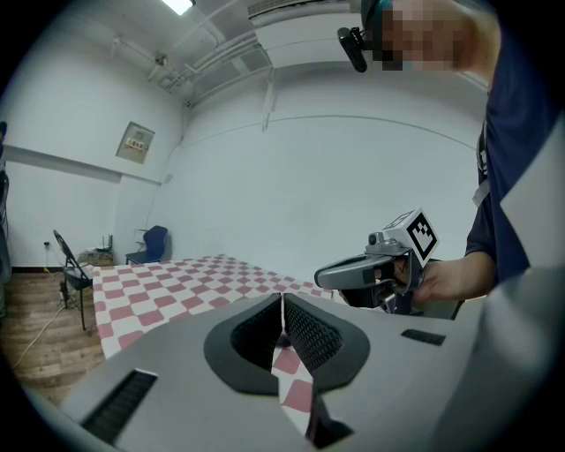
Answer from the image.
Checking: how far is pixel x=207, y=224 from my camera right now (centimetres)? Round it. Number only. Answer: 124
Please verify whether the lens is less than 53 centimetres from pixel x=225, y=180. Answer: No
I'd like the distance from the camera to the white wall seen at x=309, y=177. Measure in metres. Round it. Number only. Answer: 0.92
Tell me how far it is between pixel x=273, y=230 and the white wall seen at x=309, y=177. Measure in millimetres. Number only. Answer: 476
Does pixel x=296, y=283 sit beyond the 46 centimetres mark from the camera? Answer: Yes
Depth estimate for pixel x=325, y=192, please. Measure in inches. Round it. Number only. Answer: 35
